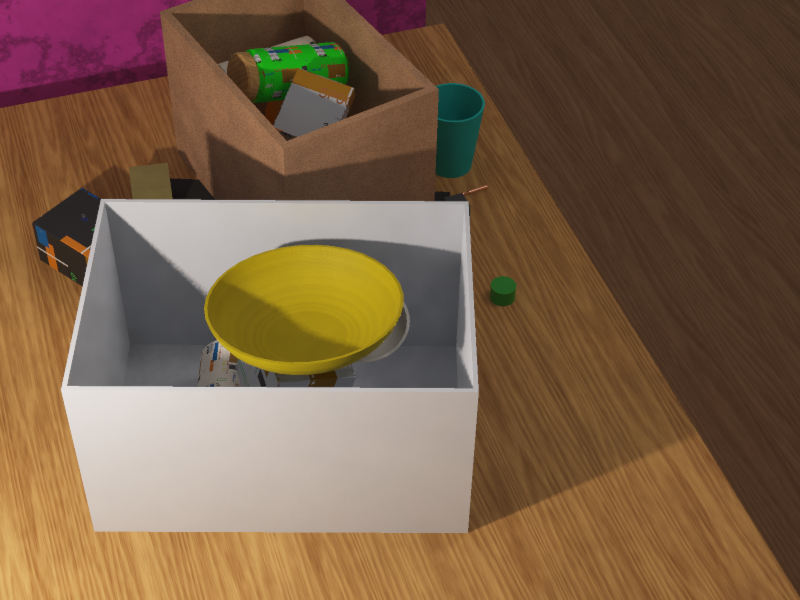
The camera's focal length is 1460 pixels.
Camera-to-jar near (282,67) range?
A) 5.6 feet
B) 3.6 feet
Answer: A
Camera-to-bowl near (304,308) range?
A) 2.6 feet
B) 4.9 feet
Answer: B
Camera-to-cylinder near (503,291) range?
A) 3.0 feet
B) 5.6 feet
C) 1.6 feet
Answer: B
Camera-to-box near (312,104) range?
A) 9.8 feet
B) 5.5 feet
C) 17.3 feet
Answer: B
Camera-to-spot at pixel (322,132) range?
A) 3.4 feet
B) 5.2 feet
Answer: B
